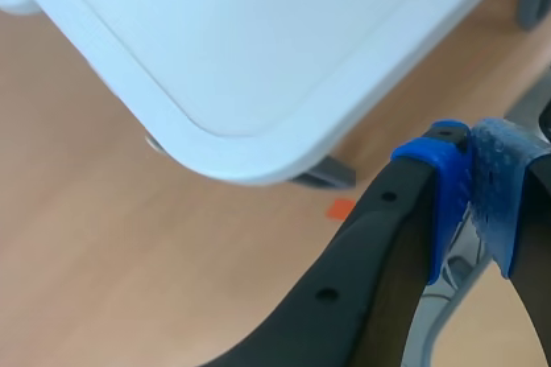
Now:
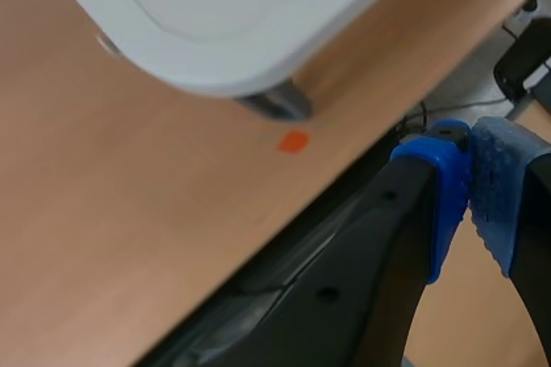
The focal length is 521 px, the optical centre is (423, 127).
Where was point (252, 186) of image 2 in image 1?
[303, 254]
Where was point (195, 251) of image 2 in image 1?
[253, 320]
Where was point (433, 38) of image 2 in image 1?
[470, 98]
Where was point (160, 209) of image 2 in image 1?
[219, 280]
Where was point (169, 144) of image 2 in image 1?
[225, 217]
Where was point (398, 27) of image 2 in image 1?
[436, 89]
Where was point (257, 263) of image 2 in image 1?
hidden
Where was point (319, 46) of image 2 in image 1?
[346, 131]
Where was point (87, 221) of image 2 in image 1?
[155, 293]
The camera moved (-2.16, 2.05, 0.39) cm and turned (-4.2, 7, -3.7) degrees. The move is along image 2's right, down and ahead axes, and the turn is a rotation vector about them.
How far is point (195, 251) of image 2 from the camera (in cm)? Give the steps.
Match in image 1: (253, 320)
Lens distortion: small
Without the rotation = (253, 320) rotated by (4.2, -7, 3.7) degrees = (173, 272)
Shift in x = 173 − 195 = -22 px
Pixels from centre = 173 − 423 = -250 px
Depth = (focal length × move right − pixels from centre × move ahead) ÷ shift = (521 × (-2.16) − (-250) × 0.39) ÷ (-22) = (-1125.36 − (-97.5)) ÷ (-22) = -1027.86 ÷ (-22) = 46.7 cm
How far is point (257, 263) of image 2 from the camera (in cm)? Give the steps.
Match in image 1: hidden, so can't triangulate
Depth by eye ≈ 59.1 cm
